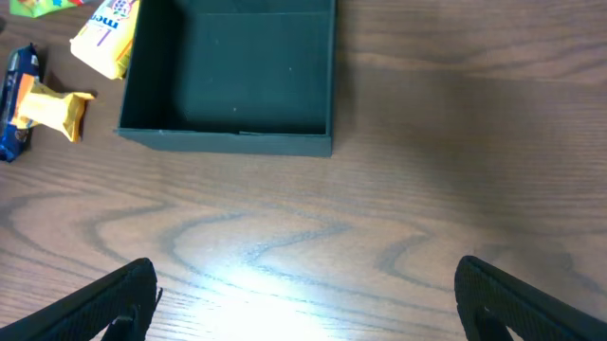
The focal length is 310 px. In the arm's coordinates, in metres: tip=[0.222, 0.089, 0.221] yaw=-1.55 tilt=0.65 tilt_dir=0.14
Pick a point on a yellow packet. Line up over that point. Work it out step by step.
Yellow packet: at (51, 108)
Where the gripper would land: (322, 249)
Offset right in the picture ~ -0.304 m
Offset up in the picture ~ 0.152 m
Picture right, in the arm's axes = (cos(yaw), sin(yaw)) = (cos(-1.55), sin(-1.55)) = (0.021, -1.000)
Picture up, in the arm's axes = (-sin(yaw), cos(yaw)) = (1.000, 0.021)
Move = offset right * picture right + offset up * picture up = -0.304 * (0.021, -1.000) + 0.152 * (1.000, 0.021) = (0.146, 0.307) m
Target = tip + move = (0.222, 0.089) + (0.146, 0.307) = (0.368, 0.396) m
Length of the move = sqrt(0.146**2 + 0.307**2) = 0.340 m
Lined up before the move (within 0.02 m)? 0.340 >= 0.02, so no
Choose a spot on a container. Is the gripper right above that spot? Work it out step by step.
Container: at (229, 93)
Where the gripper would land: (322, 249)
Offset right in the picture ~ -0.107 m
Offset up in the picture ~ 0.177 m
Picture right, in the arm's axes = (cos(yaw), sin(yaw)) = (cos(-1.55), sin(-1.55)) = (0.021, -1.000)
Picture up, in the arm's axes = (-sin(yaw), cos(yaw)) = (1.000, 0.021)
Move = offset right * picture right + offset up * picture up = -0.107 * (0.021, -1.000) + 0.177 * (1.000, 0.021) = (0.175, 0.111) m
Target = tip + move = (0.222, 0.089) + (0.175, 0.111) = (0.397, 0.200) m
Length of the move = sqrt(0.175**2 + 0.111**2) = 0.207 m
Lined up (within 0.02 m)? 0.207 >= 0.02, so no
